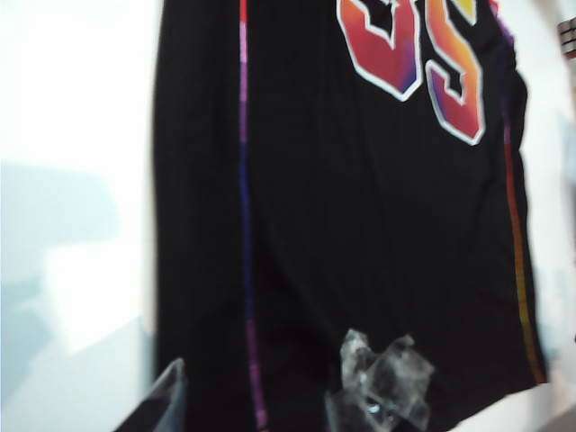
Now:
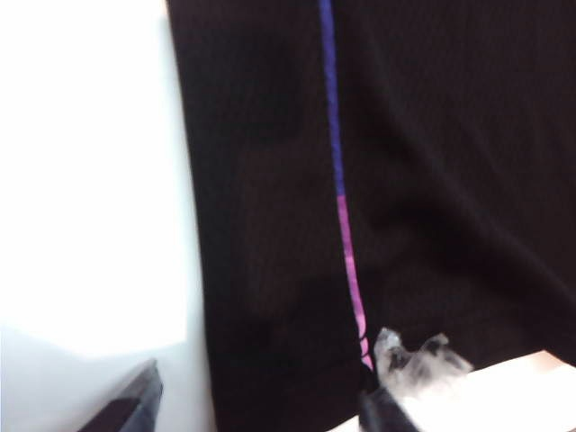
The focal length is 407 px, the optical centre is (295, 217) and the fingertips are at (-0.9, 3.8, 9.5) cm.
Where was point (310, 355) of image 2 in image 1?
out of view
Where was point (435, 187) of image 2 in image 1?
[309, 317]
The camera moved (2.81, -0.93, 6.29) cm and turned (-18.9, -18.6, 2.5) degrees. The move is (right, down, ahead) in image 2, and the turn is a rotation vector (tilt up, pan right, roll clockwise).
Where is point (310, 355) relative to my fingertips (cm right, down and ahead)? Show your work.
Match in image 1: out of view, so can't triangulate
Depth ≈ 11.9 cm
Right of the camera = (x - centre x) × depth / focal length = (310 - 295) × 11.9 / 407 = 0.4 cm
Down from the camera = (y - centre y) × depth / focal length = (355 - 217) × 11.9 / 407 = 4.0 cm
From the fingertips = (right, down, depth) - fingertips = (0.4, 4.0, 11.9) - (-0.9, 3.8, 9.5) = (1.3, 0.2, 2.4) cm
Between the fingers? no
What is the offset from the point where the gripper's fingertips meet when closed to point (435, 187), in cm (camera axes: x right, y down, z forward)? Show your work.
Match in image 1: (309, 317)
Lens distortion: small
Without the rotation = (309, 317) rotated by (18.9, 18.6, -2.5) degrees = (448, 178)
Parallax in x = 448 - 435 = 13 px
Pixels from centre = 448 - 295 = 153 px
Depth = (focal length × move right - pixels from centre × move ahead) / parallax = (407 × 2.81 - 153 × 6.29) / 13 = (1143.67 - 962.37) / 13 = 181.3 / 13 = 13.9 cm
Right of the camera = (x - centre x) × depth / focal length = (435 - 295) × 13.9 / 407 = 4.8 cm
Down from the camera = (y - centre y) × depth / focal length = (187 - 217) × 13.9 / 407 = -1.0 cm
From the fingertips = (right, down, depth) - fingertips = (4.8, -1.0, 13.9) - (-0.9, 3.8, 9.5) = (5.7, -4.8, 4.4) cm
Between the fingers? no
